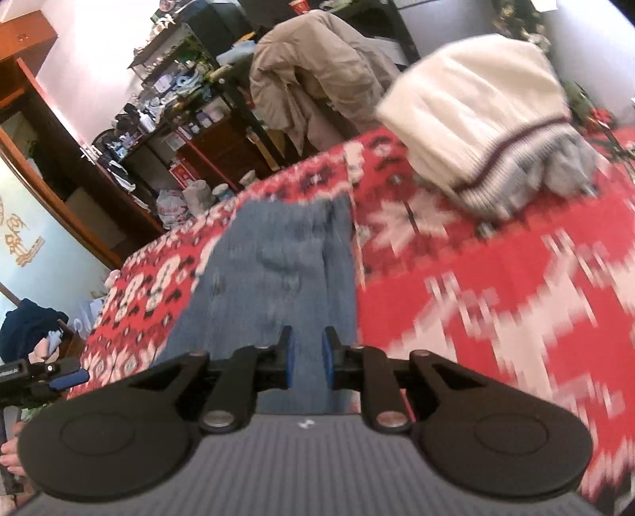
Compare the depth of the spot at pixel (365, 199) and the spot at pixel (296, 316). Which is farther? the spot at pixel (365, 199)
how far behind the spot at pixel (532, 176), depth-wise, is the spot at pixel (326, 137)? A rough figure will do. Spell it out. thirty-five inches
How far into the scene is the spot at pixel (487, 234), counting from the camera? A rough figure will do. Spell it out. nine inches
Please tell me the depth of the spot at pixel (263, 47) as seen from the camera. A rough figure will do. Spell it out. thirty-two inches
